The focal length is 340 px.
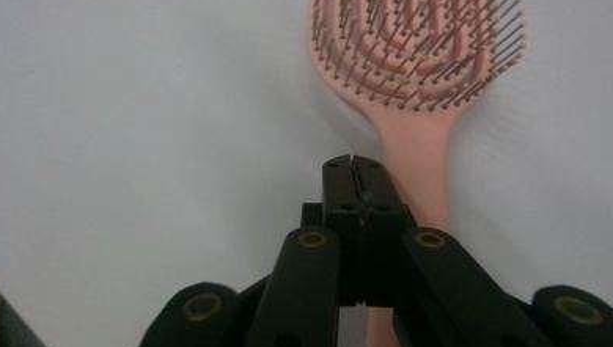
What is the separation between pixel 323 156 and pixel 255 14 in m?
0.063

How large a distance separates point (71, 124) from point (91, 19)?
0.139 feet

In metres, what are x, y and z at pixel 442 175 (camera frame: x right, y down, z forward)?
(0.038, 0.000, 0.093)

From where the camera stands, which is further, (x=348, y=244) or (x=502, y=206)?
(x=502, y=206)

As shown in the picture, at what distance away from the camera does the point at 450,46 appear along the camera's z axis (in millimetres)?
94

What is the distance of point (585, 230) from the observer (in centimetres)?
12.4

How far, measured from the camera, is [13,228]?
12.2 centimetres

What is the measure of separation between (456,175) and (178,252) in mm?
105

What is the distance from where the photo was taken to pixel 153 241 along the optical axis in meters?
0.122

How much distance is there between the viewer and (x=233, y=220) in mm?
123

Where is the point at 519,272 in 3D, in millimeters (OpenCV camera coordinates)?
(77, 36, 122)

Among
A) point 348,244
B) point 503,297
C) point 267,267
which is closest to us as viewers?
point 503,297

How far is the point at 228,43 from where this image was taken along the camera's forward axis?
0.133 meters

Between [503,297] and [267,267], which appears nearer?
[503,297]

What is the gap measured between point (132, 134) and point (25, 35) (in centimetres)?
5.8

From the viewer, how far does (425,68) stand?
9.4 centimetres

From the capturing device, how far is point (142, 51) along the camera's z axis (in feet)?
0.433

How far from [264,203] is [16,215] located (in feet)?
0.285

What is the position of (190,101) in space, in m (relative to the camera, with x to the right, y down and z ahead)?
(-0.043, -0.027, 0.129)

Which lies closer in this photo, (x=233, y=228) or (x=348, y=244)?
(x=348, y=244)

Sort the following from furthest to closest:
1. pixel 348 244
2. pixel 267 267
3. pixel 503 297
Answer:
pixel 267 267
pixel 348 244
pixel 503 297

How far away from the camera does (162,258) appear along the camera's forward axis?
0.397 feet
